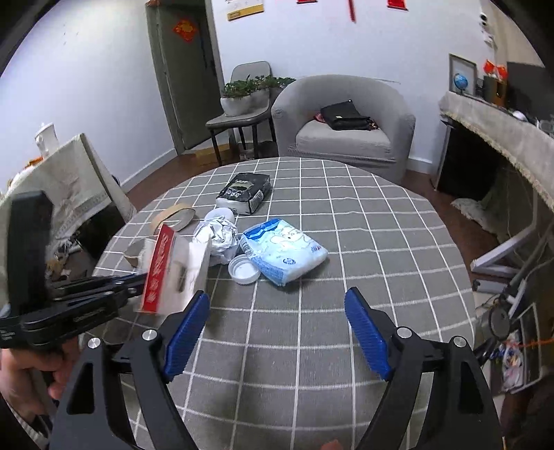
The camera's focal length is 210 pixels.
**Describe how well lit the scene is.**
The room is brightly and evenly lit, so the tabletop is easy to see.

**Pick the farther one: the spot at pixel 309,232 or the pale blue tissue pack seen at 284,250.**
the spot at pixel 309,232

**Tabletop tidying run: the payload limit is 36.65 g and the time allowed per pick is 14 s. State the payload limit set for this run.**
The payload limit is 36.65 g.

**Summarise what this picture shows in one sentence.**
A gripper with two blue-tipped fingers faces a grey table holding a few small items, with a hand holding a black device at the left and an armchair in the room behind.

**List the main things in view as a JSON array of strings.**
["grey table", "pale blue pack", "crumpled silver-white wrapper", "small white round object", "black item", "tan round object", "red and white item", "grey armchair", "chair", "potted plants", "blue-tipped gripper fingers", "hand", "black device"]

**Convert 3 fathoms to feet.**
18 feet

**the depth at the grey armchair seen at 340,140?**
about 91.7 cm

